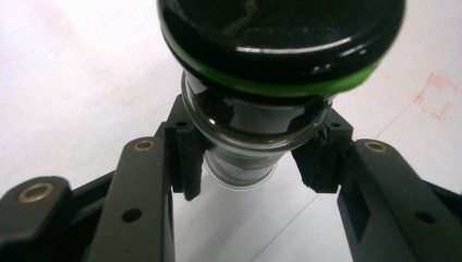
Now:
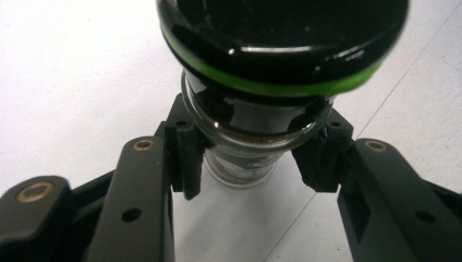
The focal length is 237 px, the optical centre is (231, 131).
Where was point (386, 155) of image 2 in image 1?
on the gripper
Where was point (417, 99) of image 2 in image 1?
out of view
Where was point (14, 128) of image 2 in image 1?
out of view
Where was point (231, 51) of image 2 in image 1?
moved
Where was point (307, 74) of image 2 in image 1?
on the gripper
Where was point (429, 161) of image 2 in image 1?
[429, 11]
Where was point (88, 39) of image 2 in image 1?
out of view
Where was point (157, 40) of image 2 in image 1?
out of view
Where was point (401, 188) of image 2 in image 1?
on the gripper
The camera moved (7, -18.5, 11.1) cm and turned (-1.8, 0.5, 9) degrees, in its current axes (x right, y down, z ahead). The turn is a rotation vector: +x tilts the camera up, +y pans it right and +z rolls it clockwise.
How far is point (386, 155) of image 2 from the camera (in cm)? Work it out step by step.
Match in image 1: it moves with the camera, so can't triangulate
Estimated depth ≈ 5.8 cm
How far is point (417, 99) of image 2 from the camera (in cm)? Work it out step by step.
Match in image 1: out of view, so can't triangulate
Estimated depth ≈ 15.4 cm
